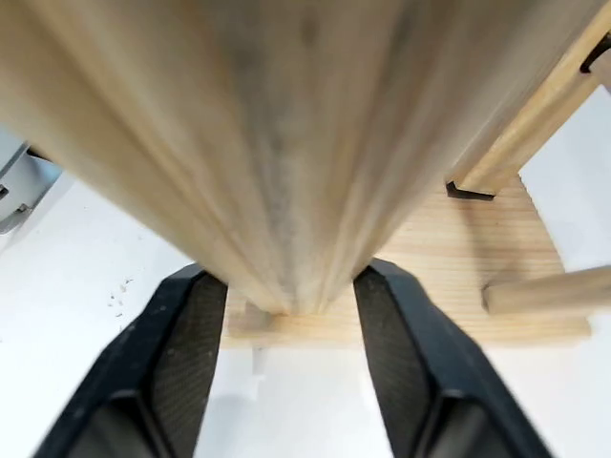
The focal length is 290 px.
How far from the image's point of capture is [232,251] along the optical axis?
2.54 inches

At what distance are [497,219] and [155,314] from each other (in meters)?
0.216

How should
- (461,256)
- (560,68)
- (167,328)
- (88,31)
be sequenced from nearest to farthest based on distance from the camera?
(88,31) < (167,328) < (560,68) < (461,256)

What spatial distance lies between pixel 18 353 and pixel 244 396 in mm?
124

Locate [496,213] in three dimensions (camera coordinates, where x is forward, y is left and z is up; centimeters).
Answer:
(20.1, -13.5, 2.2)

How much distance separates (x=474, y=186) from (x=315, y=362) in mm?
156

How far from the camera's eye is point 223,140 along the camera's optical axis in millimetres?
40

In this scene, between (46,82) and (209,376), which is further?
(209,376)

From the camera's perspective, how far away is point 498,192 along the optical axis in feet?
0.691

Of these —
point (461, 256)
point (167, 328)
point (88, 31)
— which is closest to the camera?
point (88, 31)

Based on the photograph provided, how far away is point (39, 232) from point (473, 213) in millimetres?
295

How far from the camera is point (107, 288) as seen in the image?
0.558 ft

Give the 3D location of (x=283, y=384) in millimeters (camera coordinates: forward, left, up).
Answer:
(153, 10, -73)

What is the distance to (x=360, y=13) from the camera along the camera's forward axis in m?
0.031

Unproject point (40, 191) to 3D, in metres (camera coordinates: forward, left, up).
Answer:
(0.214, 0.194, 0.040)

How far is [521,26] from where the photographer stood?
31mm

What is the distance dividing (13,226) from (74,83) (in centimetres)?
23.6

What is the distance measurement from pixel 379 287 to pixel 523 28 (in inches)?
2.20

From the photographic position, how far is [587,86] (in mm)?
135

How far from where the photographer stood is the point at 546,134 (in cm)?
16.3

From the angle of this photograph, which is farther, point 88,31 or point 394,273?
point 394,273

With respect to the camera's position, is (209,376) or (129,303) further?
(129,303)

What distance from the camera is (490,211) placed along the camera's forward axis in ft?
0.660
